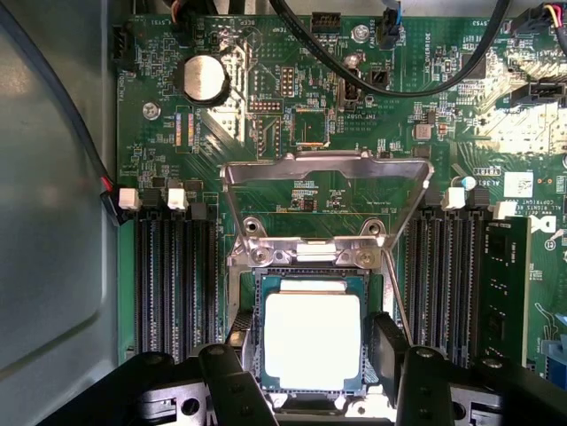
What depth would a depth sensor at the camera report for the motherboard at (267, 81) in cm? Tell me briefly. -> Depth: 15.8cm.
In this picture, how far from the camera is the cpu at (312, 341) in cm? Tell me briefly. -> Roughly 15.3cm.
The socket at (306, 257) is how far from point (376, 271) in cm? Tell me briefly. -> The distance is about 3.3cm.
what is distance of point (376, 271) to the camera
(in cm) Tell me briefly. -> It's roughly 15.8cm from the lens.
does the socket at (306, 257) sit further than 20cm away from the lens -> No
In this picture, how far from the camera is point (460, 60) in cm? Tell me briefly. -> Looks like 15.6cm.
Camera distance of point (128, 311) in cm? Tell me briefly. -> Looks like 16.1cm.
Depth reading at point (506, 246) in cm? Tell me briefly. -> It's about 13.9cm away.
